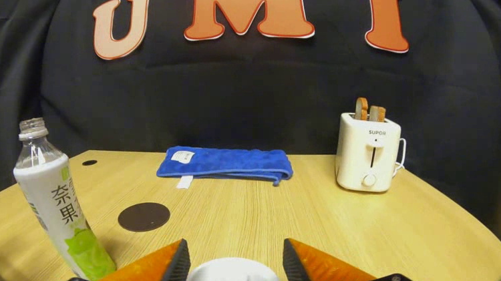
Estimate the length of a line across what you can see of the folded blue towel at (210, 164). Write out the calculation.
Physical size ~ 36.8 cm
Opposite edges: (161, 163), (292, 168)
Apparent size = sqrt((292 - 161)**2 + (168 - 163)**2) = 131 px
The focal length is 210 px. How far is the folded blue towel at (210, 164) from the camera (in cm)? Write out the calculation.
Distance = focal length * physical size / apparent size = 210 * 36.8 / 131 = 59.0 cm
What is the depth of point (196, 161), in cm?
59.8
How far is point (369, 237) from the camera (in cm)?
25.9
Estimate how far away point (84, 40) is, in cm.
62.6
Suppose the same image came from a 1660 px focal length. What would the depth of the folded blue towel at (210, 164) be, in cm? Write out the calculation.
Distance = focal length * physical size / apparent size = 1660 * 36.8 / 131 = 466.3 cm
